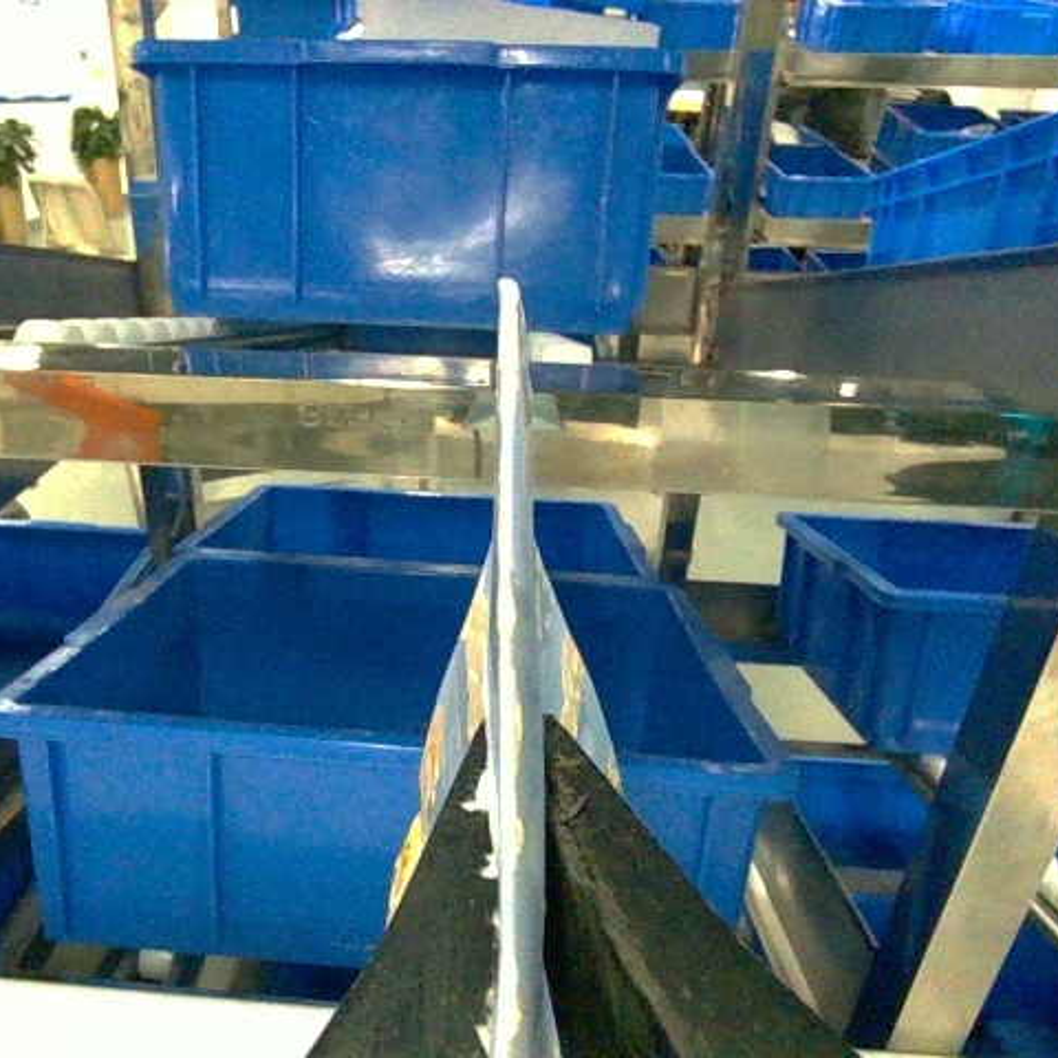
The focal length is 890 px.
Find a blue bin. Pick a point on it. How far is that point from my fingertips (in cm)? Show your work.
Where the fingertips would meet: pixel (518, 746), depth: about 10.0 cm
Blue bin: pixel (353, 181), depth: about 58.6 cm
Forward = object depth - fingertip depth = 58.6 - 10.0 = 48.6 cm
Right of the fingertips: about -6.7 cm
Down from the fingertips: about -26.6 cm
Distance = sqrt(forward^2 + right^2 + down^2) = sqrt(48.6^2 + (-6.7)^2 + (-26.6)^2) = 55.8 cm
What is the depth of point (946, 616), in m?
0.813
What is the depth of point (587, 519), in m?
1.101
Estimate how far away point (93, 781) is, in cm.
51.9
